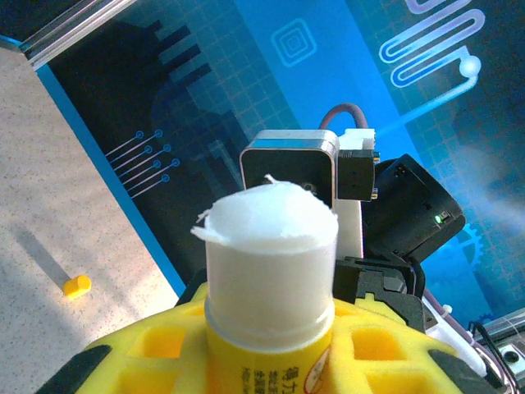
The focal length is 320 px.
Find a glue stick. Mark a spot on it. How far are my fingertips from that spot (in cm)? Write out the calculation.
Where the fingertips would meet: pixel (266, 313), depth ≈ 9.3 cm
Glue stick: pixel (268, 234), depth ≈ 5.0 cm
Ahead = object depth - fingertip depth = 5.0 - 9.3 = -4.3 cm
Right of the fingertips ≈ 0.0 cm
Down from the fingertips ≈ -2.8 cm
Straight-line distance = √(ahead² + right² + down²) = √((-4.3)² + 0.0² + (-2.8)²) = 5.1 cm
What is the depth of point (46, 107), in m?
0.602
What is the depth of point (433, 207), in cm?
20.4
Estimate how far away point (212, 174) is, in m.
0.715
